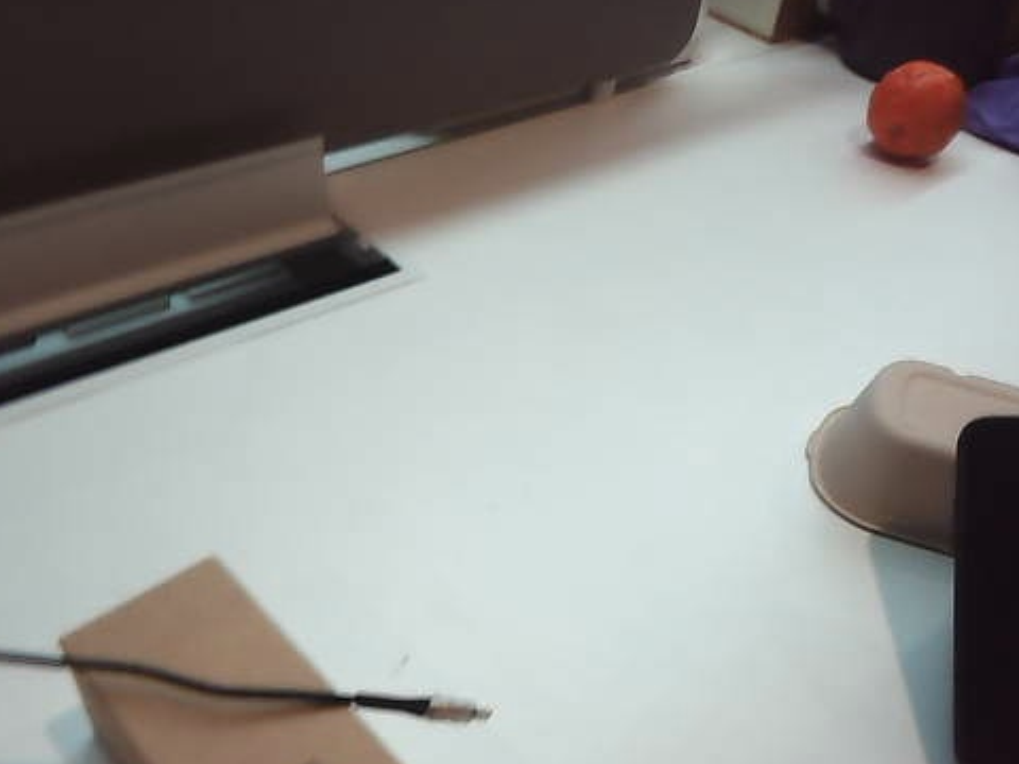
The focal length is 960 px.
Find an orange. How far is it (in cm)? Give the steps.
Location: (916, 109)
Edges: (869, 97), (960, 127)
Size in pixels = √((960 - 869)² + (127 - 97)²) = 96 px
Real size ≈ 7.8 cm
Depth = focal length · real size / size in pixels = 960 · 7.8 / 96 = 78.0 cm
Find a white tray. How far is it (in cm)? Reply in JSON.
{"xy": [907, 444], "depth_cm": 49.9}
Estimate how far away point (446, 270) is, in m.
0.677
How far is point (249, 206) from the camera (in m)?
0.676
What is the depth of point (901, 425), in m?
0.503
